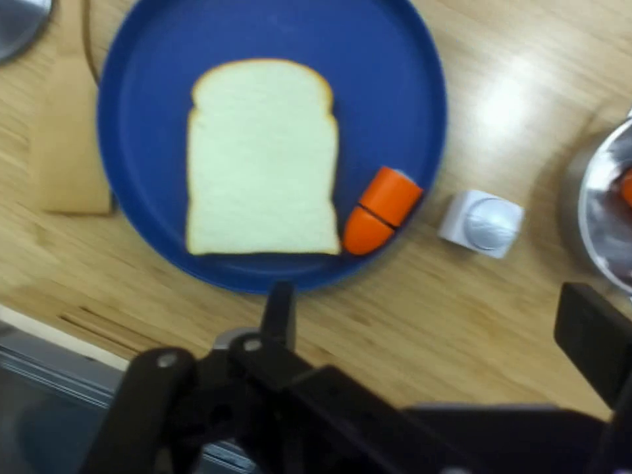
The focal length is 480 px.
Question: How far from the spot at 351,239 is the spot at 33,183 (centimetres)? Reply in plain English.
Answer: The 3D distance between the spot at 33,183 and the spot at 351,239 comes to 24.6 centimetres.

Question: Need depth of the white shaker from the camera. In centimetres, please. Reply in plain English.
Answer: The range from the camera to the white shaker is 28.4 centimetres.

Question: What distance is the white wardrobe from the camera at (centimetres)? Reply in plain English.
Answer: I can't find the white wardrobe in this picture.

